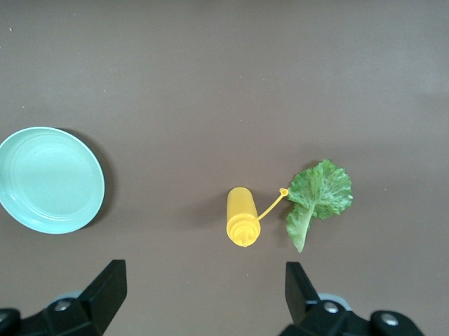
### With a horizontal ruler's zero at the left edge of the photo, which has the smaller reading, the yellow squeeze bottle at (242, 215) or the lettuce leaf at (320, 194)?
The yellow squeeze bottle

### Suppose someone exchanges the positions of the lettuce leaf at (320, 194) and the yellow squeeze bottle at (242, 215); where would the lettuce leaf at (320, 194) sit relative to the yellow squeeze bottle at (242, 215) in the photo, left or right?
Left

